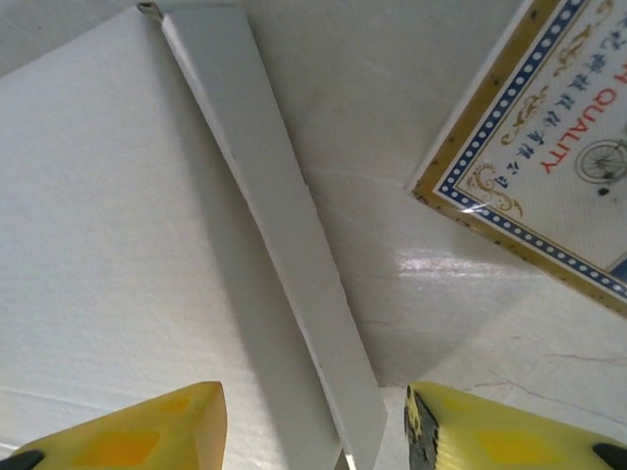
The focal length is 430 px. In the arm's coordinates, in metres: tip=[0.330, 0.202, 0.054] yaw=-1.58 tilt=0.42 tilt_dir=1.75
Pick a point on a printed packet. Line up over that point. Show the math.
Printed packet: at (574, 144)
Going straight down, the gripper lands at: (370, 294)
Offset right in the picture ≈ 0.037 m
Offset up in the picture ≈ 0.055 m
Picture right, in the arm's axes = (cos(yaw), sin(yaw)) = (cos(-1.58), sin(-1.58)) = (-0.009, -1.000)
Picture up, in the arm's axes = (-sin(yaw), cos(yaw)) = (1.000, -0.009)
Move = offset right × picture right + offset up × picture up = 0.037 × (-0.009, -1.000) + 0.055 × (1.000, -0.009) = (0.055, -0.037) m
Goal = tip + move = (0.330, 0.202) + (0.055, -0.037) = (0.385, 0.165) m
Length of the move = √(0.055² + (-0.037)²) = 0.066 m
Lined up to begin with (within 0.02 m)? 0.066 ≥ 0.02, so no
